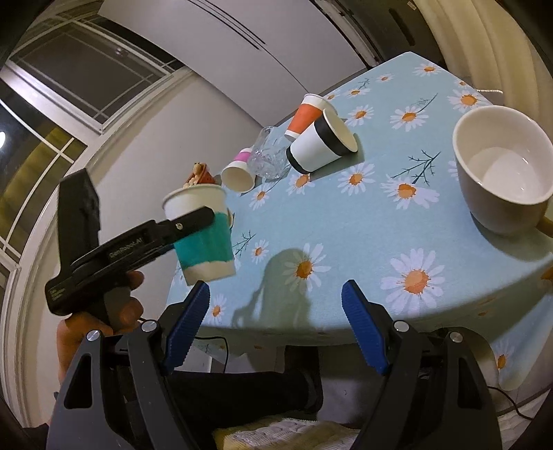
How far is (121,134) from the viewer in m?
0.769

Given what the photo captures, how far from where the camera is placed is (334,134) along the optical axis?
0.794ft

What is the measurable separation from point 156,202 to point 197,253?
2.727 ft

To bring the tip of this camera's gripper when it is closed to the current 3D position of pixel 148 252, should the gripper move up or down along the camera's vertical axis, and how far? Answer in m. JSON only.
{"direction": "up", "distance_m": 0.021}

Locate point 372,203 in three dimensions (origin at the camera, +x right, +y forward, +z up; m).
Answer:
(0.112, 0.223, 0.030)

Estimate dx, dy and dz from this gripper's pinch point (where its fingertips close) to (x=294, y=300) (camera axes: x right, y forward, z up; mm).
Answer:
(23, 110, -46)

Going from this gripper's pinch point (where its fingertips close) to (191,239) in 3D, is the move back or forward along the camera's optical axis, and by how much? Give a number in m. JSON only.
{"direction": "forward", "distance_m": 0.059}

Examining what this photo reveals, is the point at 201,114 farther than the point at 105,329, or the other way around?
the point at 201,114

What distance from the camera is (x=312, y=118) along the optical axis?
0.323 m

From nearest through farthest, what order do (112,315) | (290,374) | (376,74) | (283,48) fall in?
1. (112,315)
2. (376,74)
3. (290,374)
4. (283,48)

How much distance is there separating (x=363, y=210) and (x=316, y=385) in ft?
1.814

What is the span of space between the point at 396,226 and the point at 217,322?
0.299 m

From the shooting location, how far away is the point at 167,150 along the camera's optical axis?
3.185ft

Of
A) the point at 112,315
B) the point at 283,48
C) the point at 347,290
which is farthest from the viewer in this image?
the point at 283,48

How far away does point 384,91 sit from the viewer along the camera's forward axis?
0.947 ft

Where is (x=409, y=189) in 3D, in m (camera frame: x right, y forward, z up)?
(0.146, 0.193, 0.044)

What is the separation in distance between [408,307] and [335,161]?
23.4 centimetres

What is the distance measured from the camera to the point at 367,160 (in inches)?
10.05

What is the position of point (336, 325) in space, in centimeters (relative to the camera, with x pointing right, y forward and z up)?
(6.1, 18.8, -9.4)

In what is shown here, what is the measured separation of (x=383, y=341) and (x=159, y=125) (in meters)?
1.288

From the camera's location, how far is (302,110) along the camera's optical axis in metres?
0.332

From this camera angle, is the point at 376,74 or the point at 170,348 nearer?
the point at 170,348

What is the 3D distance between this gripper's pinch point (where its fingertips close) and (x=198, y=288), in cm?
4.8

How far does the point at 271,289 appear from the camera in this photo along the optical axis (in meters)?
0.274

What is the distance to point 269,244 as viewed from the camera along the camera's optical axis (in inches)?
12.74

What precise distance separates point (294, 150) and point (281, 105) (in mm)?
1486
